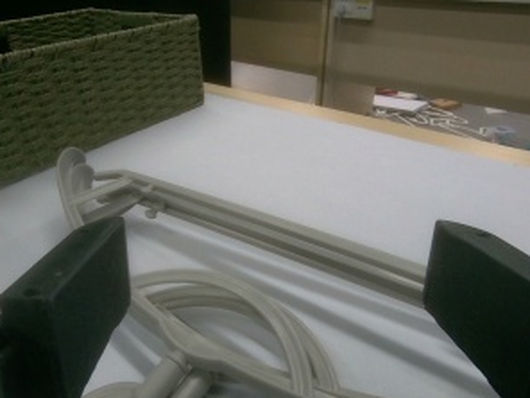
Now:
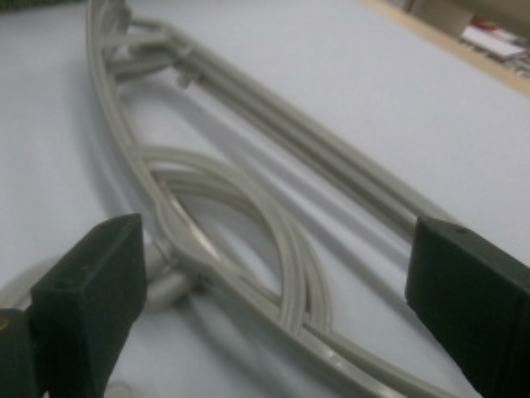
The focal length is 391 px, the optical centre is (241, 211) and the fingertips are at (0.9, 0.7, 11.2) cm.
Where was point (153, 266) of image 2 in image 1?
[171, 379]
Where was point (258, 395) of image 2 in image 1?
out of view
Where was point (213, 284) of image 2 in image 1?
[227, 378]
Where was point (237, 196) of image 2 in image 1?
[226, 296]
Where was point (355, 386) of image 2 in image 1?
out of view
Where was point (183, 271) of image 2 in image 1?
[198, 374]
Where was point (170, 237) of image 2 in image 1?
[180, 346]
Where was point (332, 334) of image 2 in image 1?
[341, 390]
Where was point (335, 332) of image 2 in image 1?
[343, 388]
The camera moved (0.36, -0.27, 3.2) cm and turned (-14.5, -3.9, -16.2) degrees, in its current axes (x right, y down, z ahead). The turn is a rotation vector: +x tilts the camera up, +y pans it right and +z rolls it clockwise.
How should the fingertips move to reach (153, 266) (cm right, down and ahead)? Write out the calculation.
Same point in image 1: (171, 379)
Lens distortion: small
Without the rotation = (171, 379) rotated by (14.5, 3.9, 16.2) degrees = (174, 251)
Shift in x = 174 − 153 = 21 px
Pixels from centre = 174 − 241 = -67 px
Depth = (focal length × move right − pixels from centre × move ahead) / shift = (391 × 0.36 − (-67) × 3.2) / 21 = (140.76 − (-214.4)) / 21 = 355.16 / 21 = 16.9 cm
Right of the camera = (x − centre x) × depth / focal length = (153 − 241) × 16.9 / 391 = -3.8 cm
Down from the camera = (y − centre y) × depth / focal length = (266 − 211) × 16.9 / 391 = 2.4 cm
From the fingertips = (right, down, depth) − fingertips = (-3.8, 2.4, 16.9) − (0.9, 0.7, 11.2) = (-4.7, 1.7, 5.7) cm
Between the fingers? no
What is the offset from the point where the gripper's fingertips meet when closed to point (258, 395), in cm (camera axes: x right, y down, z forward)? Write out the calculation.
Same point in image 1: out of view, so can't triangulate
Depth ≈ 16.1 cm
Right of the camera = (x − centre x) × depth / focal length = (258 − 241) × 16.1 / 391 = 0.7 cm
Down from the camera = (y − centre y) × depth / focal length = (395 − 211) × 16.1 / 391 = 7.6 cm
From the fingertips = (right, down, depth) − fingertips = (0.7, 7.6, 16.1) − (0.9, 0.7, 11.2) = (-0.2, 6.9, 4.9) cm
Between the fingers? no
